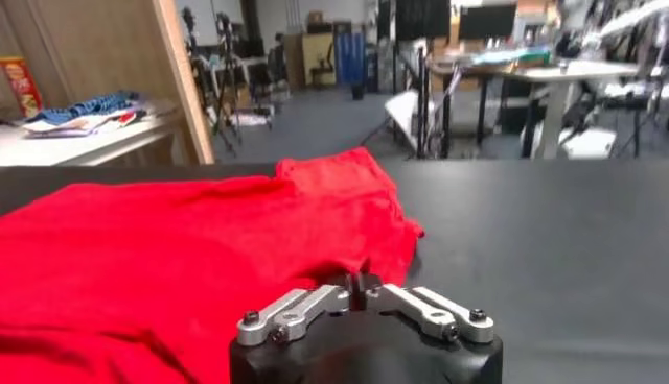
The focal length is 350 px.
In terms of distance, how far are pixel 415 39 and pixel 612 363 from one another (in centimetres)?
198.8

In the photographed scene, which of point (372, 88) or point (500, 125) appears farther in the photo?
point (372, 88)

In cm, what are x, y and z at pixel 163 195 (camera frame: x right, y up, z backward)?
(-21.7, 0.3, -42.9)

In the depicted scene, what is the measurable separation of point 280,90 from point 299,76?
4.179 feet

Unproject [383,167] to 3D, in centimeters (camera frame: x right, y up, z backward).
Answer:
(6.6, 4.3, -49.1)

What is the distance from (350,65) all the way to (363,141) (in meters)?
4.208

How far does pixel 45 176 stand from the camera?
584 mm

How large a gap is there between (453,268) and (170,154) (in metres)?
1.166

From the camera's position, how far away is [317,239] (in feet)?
1.031

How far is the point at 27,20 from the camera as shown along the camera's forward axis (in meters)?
1.252

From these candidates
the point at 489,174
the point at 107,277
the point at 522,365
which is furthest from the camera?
the point at 489,174

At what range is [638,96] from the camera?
1102 millimetres

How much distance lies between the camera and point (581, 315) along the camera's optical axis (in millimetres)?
224

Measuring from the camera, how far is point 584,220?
0.327 m

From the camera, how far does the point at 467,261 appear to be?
0.937ft

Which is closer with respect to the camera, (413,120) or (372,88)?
(413,120)

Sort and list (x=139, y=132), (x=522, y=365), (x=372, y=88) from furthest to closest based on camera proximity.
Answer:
(x=372, y=88), (x=139, y=132), (x=522, y=365)

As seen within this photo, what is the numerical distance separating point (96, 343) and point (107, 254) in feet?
0.447

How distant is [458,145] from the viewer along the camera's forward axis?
9.961 ft

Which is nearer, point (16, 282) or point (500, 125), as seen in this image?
point (16, 282)

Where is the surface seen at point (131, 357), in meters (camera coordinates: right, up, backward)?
(-0.126, -0.097, -0.208)

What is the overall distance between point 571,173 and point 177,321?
1.496 ft

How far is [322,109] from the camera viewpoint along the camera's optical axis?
5.210 metres
